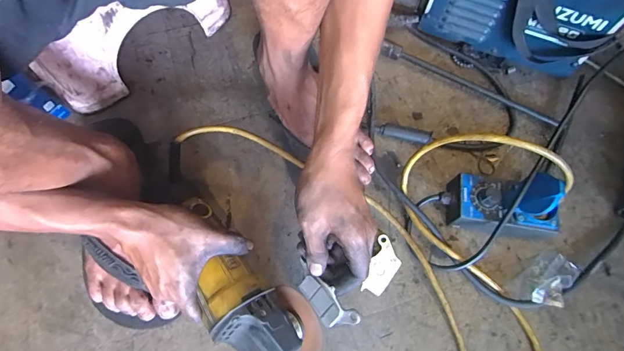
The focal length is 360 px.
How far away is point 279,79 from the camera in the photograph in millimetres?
398

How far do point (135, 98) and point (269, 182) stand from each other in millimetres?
240

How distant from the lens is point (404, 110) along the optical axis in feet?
1.727

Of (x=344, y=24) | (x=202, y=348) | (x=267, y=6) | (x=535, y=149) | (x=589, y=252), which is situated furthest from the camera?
(x=589, y=252)

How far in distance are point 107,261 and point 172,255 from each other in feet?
0.323

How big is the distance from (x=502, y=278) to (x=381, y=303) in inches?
6.09

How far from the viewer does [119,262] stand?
0.376 metres

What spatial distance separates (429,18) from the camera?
557 millimetres

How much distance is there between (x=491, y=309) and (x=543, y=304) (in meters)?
0.055

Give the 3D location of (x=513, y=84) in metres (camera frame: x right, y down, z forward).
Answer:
(0.314, -0.141, 0.553)

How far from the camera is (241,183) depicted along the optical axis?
18.81 inches

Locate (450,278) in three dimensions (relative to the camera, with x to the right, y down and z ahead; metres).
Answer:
(0.171, 0.127, 0.438)

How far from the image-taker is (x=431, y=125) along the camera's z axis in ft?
1.686

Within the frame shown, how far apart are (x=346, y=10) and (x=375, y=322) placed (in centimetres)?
33.5

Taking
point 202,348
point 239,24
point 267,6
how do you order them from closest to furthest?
point 267,6 < point 202,348 < point 239,24

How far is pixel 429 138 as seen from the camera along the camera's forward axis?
0.486m

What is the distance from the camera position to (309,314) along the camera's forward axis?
36.5 centimetres

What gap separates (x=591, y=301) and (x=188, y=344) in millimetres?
481

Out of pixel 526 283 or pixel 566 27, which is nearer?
pixel 526 283

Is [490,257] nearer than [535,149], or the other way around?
[535,149]

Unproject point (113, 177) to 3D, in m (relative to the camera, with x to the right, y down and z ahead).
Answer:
(-0.203, 0.002, 0.364)

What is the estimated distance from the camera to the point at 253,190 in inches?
18.62
